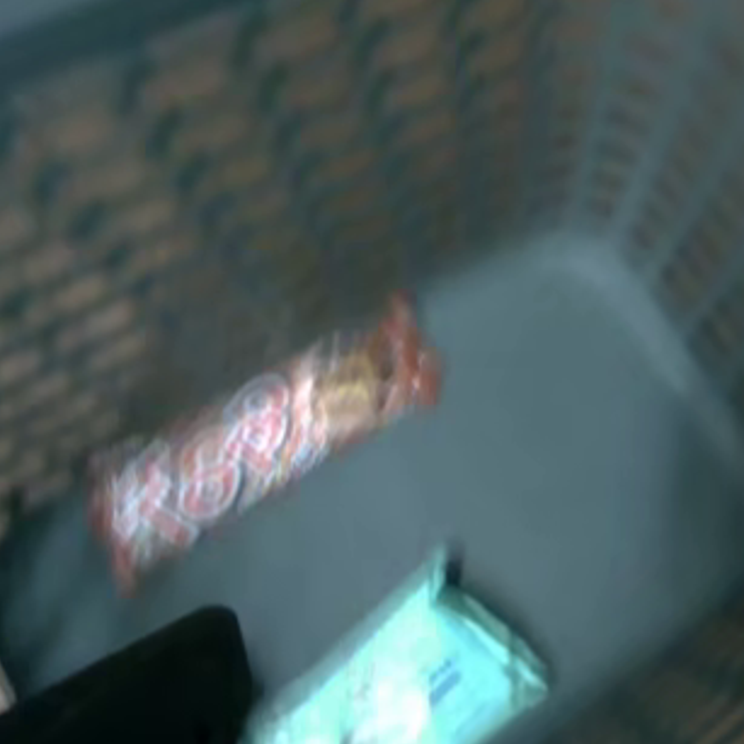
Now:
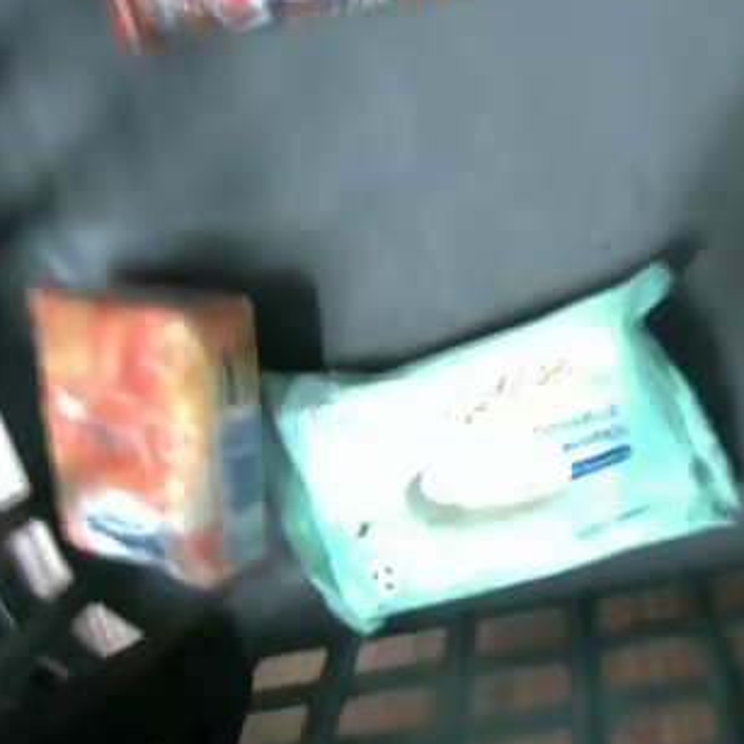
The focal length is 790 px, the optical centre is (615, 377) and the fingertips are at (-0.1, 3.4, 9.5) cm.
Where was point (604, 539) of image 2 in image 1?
[465, 735]
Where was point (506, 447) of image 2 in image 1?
[386, 706]
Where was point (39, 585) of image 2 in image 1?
out of view
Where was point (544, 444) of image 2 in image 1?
[407, 692]
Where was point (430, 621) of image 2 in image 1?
out of view
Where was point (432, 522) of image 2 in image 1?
out of view
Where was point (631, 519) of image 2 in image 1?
[477, 717]
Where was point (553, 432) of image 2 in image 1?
[410, 683]
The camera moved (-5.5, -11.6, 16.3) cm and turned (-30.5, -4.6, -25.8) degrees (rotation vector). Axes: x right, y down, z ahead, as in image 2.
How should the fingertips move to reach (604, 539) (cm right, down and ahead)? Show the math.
Same point in image 1: (465, 735)
Lens distortion: small
Without the rotation = (465, 735) rotated by (30.5, 4.6, 25.8) degrees = (498, 226)
Disparity in y = 226 - 539 = -313 px
Pixels from centre = 226 - 377 = -151 px
Depth = (focal length * move down - pixels from centre * move ahead) / disparity = (790 * (-11.6) - (-151) * 16.3) / (-313) = (-9164 - (-2461.3)) / (-313) = -6702.7 / (-313) = 21.4 cm
Right of the camera = (x - centre x) * depth / focal length = (604 - 615) * 21.4 / 790 = -0.3 cm
Down from the camera = (y - centre y) * depth / focal length = (539 - 377) * 21.4 / 790 = 4.4 cm
Offset = (right, down, depth) - fingertips = (-0.3, 4.4, 21.4) - (-0.1, 3.4, 9.5) = (-0.2, 1.0, 11.9) cm
Between the fingers? no
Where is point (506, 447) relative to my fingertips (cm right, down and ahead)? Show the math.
Same point in image 1: (386, 706)
Lens distortion: small
Without the rotation = (386, 706) rotated by (30.5, 4.6, 25.8) degrees = (439, 169)
Disparity in y = 169 - 447 = -278 px
Pixels from centre = 169 - 377 = -208 px
Depth = (focal length * move down - pixels from centre * move ahead) / disparity = (790 * (-11.6) - (-208) * 16.3) / (-278) = (-9164 - (-3390.4)) / (-278) = -5773.6 / (-278) = 20.8 cm
Right of the camera = (x - centre x) * depth / focal length = (506 - 615) * 20.8 / 790 = -2.9 cm
Down from the camera = (y - centre y) * depth / focal length = (447 - 377) * 20.8 / 790 = 1.8 cm
Offset = (right, down, depth) - fingertips = (-2.9, 1.8, 20.8) - (-0.1, 3.4, 9.5) = (-2.8, -1.6, 11.3) cm
Between the fingers? no
